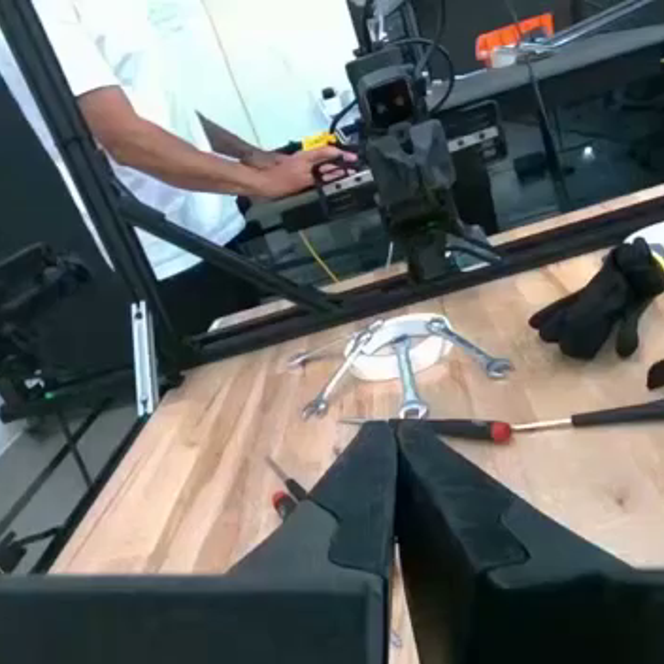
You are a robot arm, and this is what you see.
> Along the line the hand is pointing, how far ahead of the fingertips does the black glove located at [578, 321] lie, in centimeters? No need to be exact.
38 centimeters
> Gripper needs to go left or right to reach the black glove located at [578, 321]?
right
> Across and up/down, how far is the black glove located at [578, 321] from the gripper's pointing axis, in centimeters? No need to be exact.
right by 18 centimeters; down by 11 centimeters
